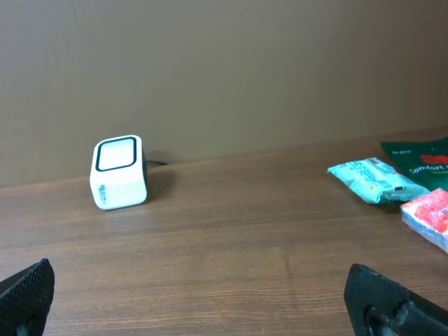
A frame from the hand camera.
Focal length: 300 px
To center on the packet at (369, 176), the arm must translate right.
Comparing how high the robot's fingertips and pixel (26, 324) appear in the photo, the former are higher.
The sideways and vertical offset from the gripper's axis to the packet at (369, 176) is 23.3 centimetres to the right and 11.5 centimetres down.
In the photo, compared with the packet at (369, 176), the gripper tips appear lower.
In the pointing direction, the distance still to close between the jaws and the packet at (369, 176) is 30.5 centimetres.
